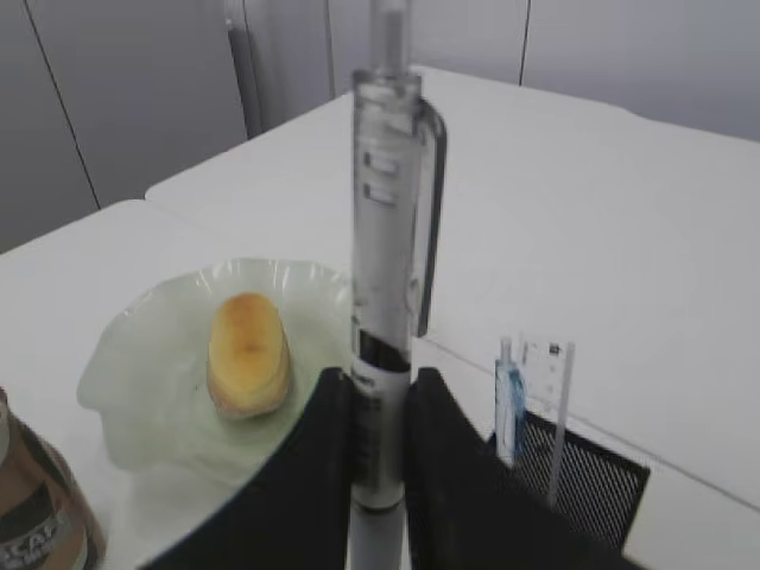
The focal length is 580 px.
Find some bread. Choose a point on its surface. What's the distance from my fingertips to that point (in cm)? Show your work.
Where the fingertips would meet: pixel (376, 384), depth ≈ 12.1 cm
Bread: pixel (249, 355), depth ≈ 40.9 cm
Ahead = object depth - fingertip depth = 40.9 - 12.1 = 28.8 cm
Right of the fingertips ≈ -9.2 cm
Down from the fingertips ≈ 4.0 cm
Distance = √(ahead² + right² + down²) = √(28.8² + (-9.2)² + 4.0²) = 30.5 cm
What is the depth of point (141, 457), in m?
0.374
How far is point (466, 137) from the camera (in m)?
0.851
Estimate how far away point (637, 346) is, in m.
0.494
